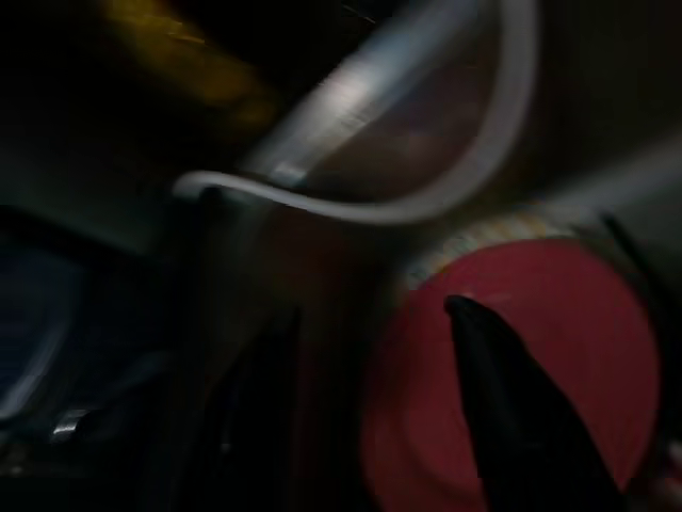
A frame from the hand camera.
- Distance of the spot at 180,50 from the lens? [millimeters] Digits only.
= 357
- Distance of the spot at 277,219 from the lens? [millimeters] Digits only.
= 372
- Distance of the spot at 477,267 from the lens? [millimeters] Digits only.
= 345
- Distance of the spot at 432,320 from the lens? [millimeters] Digits only.
= 359
- Distance of the spot at 549,289 from the lens? [millimeters] Digits only.
= 301
- Distance of the spot at 620,298 from the lens? [millimeters] Digits only.
= 274
- depth from camera for the spot at 281,189
[millimeters] Digits only.
= 359
